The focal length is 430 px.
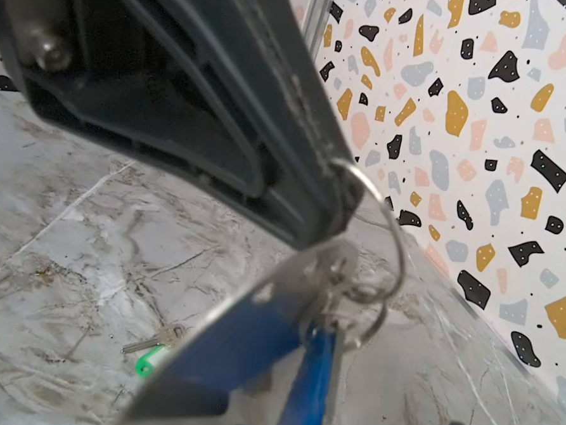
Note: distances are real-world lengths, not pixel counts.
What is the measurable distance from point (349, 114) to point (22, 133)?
50.1 centimetres

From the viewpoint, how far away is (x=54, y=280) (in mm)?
428

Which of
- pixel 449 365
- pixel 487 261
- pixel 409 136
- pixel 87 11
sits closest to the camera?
pixel 87 11

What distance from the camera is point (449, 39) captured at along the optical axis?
597 millimetres

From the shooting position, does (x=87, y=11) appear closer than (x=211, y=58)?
No

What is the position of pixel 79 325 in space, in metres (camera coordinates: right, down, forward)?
(-0.170, 0.090, 0.400)

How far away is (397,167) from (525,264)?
257mm

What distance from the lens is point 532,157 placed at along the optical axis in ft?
1.66

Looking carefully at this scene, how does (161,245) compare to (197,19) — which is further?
(161,245)

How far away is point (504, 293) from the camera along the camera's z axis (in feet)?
1.82

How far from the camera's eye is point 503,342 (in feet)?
1.83

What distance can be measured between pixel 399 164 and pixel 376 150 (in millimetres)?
60

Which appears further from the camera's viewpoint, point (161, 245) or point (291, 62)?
point (161, 245)

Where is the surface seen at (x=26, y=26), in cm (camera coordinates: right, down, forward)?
(-4.9, -3.4, 9.1)

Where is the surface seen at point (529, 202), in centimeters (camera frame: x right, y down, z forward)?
(32.5, -1.3, 51.5)

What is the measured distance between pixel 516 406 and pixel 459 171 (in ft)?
0.99

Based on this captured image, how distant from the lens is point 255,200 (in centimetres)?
8.0

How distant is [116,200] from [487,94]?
1.624ft

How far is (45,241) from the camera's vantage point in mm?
459

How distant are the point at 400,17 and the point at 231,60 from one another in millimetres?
698

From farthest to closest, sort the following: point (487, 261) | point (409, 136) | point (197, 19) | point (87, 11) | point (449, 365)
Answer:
point (409, 136) → point (487, 261) → point (449, 365) → point (87, 11) → point (197, 19)

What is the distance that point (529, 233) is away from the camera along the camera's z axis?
519 mm

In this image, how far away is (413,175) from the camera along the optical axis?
675mm
